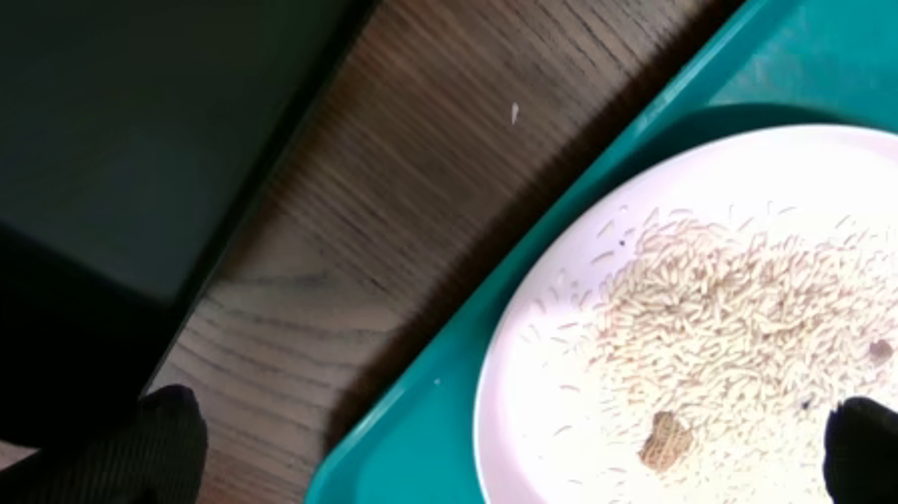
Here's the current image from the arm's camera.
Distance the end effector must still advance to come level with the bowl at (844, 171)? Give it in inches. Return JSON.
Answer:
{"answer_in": 4.2}
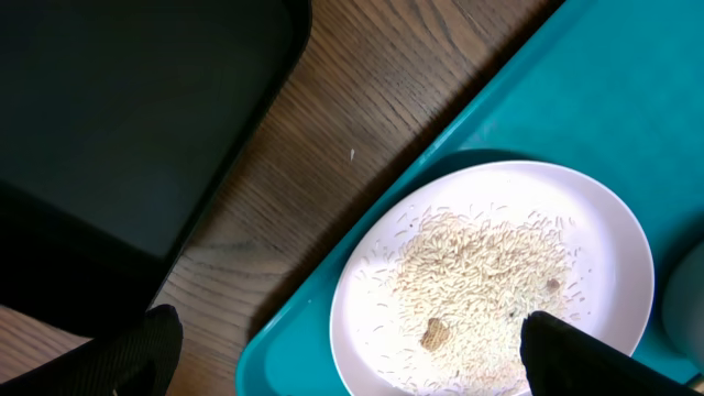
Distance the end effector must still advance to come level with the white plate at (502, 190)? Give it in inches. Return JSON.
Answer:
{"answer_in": 4.2}
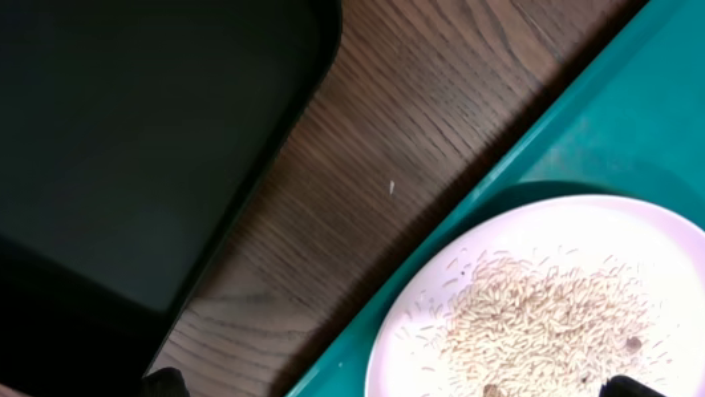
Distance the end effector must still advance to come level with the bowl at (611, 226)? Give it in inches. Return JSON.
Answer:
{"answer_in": 4.0}
